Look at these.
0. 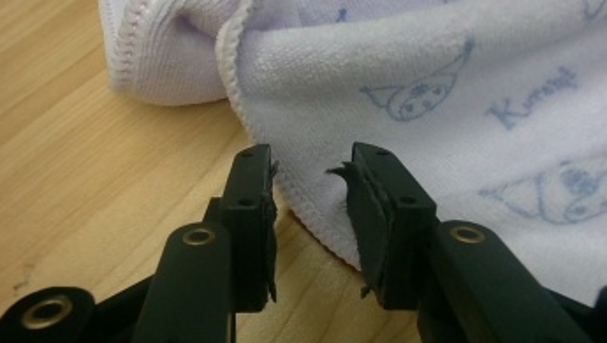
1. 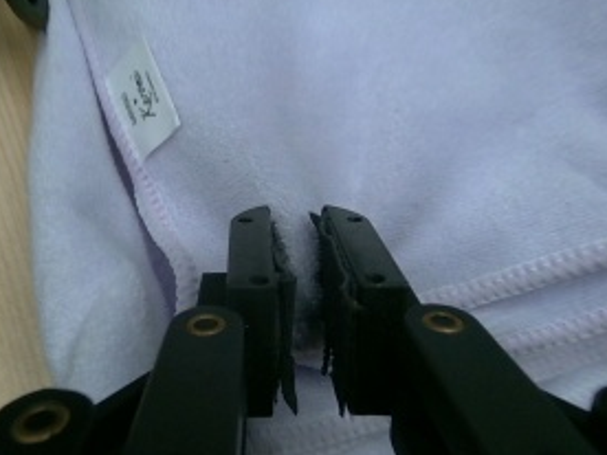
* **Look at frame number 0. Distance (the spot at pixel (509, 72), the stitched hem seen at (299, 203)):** 3 inches
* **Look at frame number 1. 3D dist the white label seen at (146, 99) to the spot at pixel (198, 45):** 1 inch
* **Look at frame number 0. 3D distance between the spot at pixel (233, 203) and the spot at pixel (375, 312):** 2 inches
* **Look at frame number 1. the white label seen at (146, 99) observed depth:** 6 inches
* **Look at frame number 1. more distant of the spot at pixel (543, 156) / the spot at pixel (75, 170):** the spot at pixel (543, 156)
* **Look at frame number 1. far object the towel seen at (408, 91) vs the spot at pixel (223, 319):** the towel seen at (408, 91)
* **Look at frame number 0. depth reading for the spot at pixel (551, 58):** 4 inches
